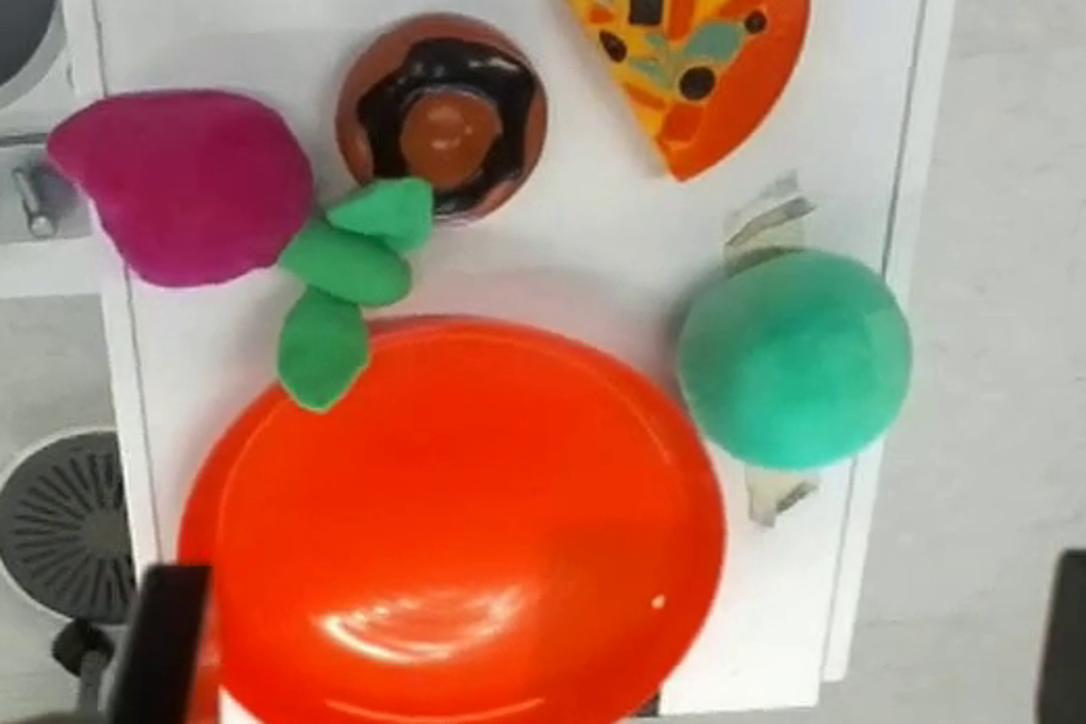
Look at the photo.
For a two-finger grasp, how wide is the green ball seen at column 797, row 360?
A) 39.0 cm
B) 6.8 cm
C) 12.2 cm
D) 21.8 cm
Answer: B)
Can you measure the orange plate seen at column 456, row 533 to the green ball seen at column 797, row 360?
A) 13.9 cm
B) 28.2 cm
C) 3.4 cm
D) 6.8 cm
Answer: A)
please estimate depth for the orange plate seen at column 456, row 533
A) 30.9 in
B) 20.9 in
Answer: B)
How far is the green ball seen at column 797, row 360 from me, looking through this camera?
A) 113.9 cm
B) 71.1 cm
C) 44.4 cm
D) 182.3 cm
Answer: C)
